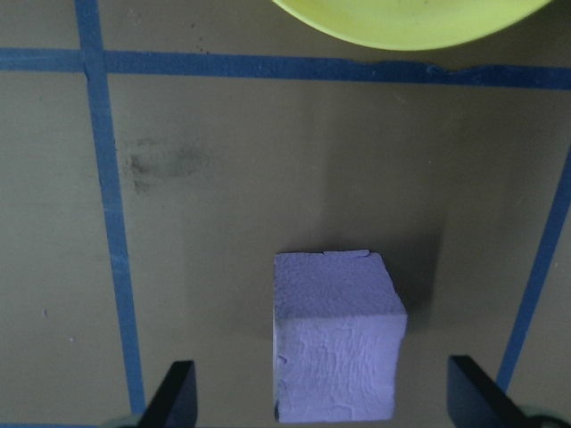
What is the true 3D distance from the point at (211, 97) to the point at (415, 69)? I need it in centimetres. 9.6 centimetres
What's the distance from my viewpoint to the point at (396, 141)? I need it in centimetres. 20.5 centimetres
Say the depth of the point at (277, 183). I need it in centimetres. 21.3 centimetres
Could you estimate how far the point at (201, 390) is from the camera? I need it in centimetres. 26.8 centimetres
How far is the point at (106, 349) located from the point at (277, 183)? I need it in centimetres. 15.1 centimetres
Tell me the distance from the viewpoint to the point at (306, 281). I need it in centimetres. 20.3 centimetres
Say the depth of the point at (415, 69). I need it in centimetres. 19.2 centimetres
